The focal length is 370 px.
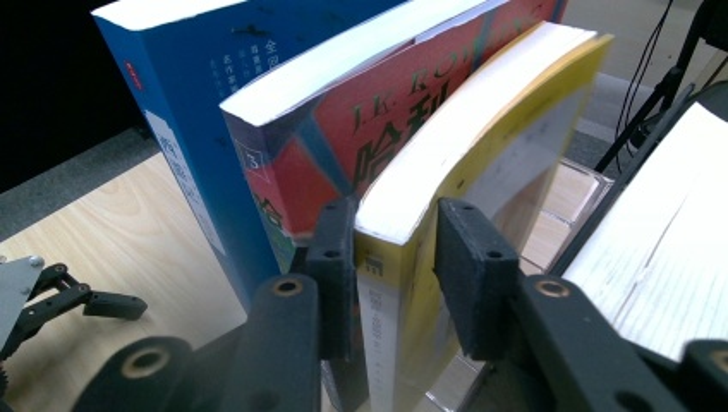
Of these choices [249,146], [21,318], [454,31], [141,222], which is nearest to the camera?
[249,146]

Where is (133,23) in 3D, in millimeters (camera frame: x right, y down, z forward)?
(-74, -59, 119)

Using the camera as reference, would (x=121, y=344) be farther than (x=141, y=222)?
No

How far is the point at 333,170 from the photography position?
10.0 cm

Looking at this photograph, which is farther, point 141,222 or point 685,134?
point 141,222

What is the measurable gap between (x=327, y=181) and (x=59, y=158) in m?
1.487

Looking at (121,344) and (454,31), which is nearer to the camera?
(454,31)

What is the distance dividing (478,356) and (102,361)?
327 mm

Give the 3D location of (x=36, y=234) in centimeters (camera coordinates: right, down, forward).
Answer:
(-32.7, 2.9, 37.1)

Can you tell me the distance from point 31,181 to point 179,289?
4.206ft

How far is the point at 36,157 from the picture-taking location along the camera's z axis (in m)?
1.145

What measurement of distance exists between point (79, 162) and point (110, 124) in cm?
18.1

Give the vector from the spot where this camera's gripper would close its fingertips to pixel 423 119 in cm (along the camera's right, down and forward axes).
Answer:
(1.3, -3.8, 2.5)

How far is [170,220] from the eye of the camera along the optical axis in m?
0.381

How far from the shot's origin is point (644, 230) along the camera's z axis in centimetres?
11.0

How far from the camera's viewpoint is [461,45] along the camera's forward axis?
13.1 centimetres

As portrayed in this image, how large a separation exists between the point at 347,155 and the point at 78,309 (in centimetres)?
33.8

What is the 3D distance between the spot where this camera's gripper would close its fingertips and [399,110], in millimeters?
36

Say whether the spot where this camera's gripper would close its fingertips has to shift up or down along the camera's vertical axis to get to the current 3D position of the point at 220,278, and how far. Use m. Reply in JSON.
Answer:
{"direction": "down", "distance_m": 0.060}

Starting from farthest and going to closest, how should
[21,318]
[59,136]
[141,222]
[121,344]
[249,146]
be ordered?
[59,136] > [141,222] > [121,344] > [21,318] > [249,146]

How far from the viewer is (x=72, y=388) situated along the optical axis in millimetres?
277

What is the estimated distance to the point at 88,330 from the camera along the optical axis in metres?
0.307

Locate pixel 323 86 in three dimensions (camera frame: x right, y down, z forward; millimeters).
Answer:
(-11, -32, 99)

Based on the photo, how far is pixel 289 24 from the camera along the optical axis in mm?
148

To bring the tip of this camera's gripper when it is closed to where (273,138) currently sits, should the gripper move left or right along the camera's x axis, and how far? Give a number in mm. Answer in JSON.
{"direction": "left", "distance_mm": 31}

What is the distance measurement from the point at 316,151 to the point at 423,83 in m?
0.041

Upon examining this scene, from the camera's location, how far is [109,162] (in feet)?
4.192
